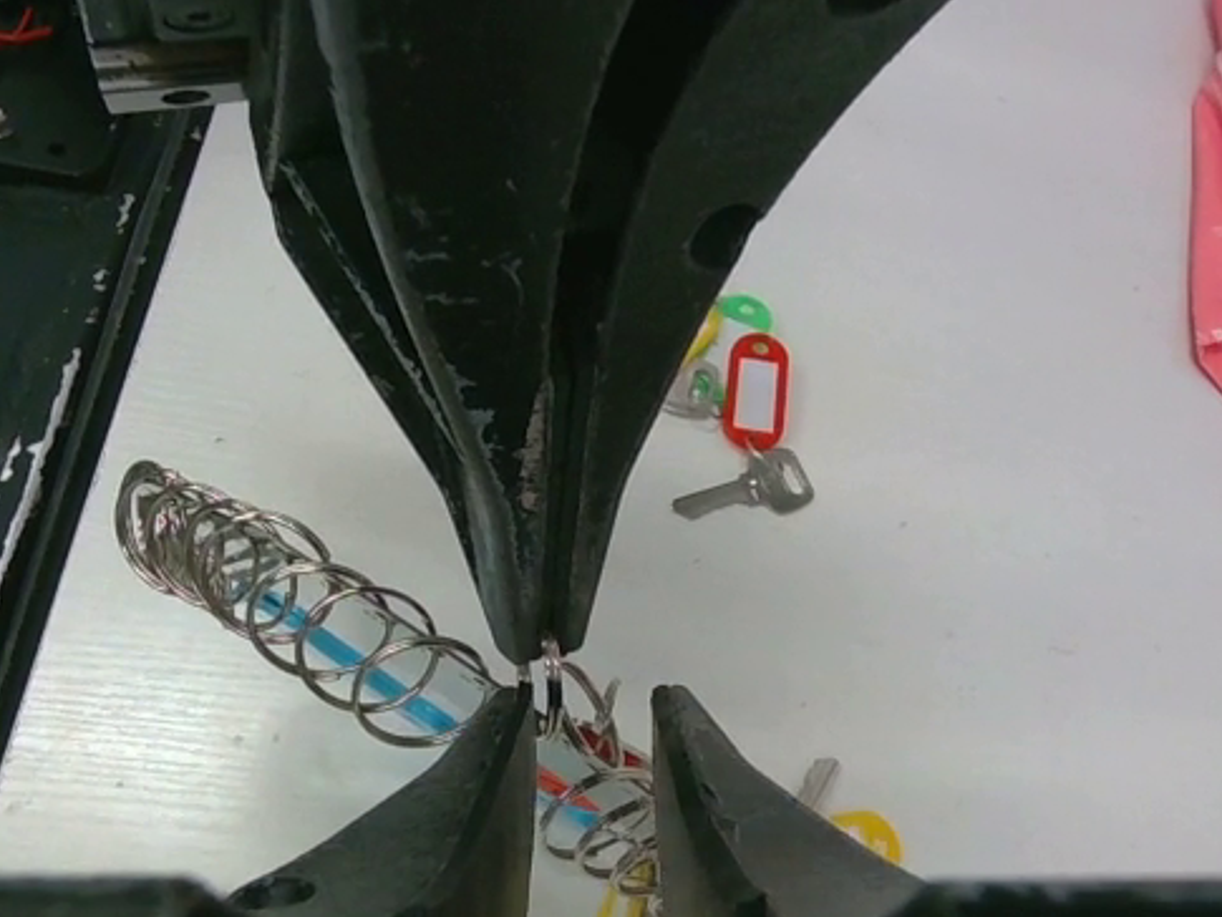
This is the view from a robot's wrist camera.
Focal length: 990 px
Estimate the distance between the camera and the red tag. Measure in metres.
About 0.355 meters.
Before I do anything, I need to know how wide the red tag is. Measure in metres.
About 0.023 meters.
